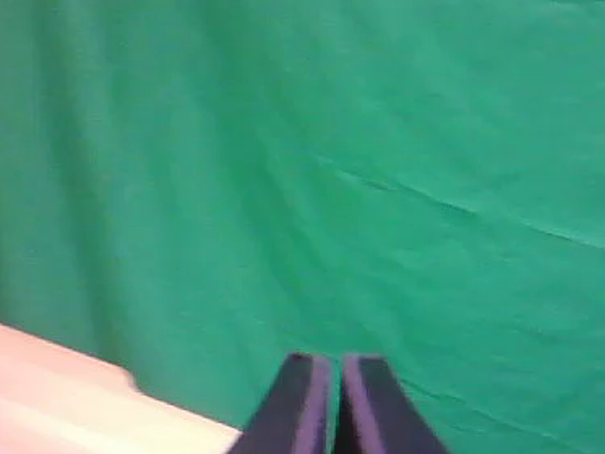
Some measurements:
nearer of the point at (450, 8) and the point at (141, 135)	point at (450, 8)
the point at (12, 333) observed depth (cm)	84.3
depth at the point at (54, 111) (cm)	69.3
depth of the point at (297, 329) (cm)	70.1
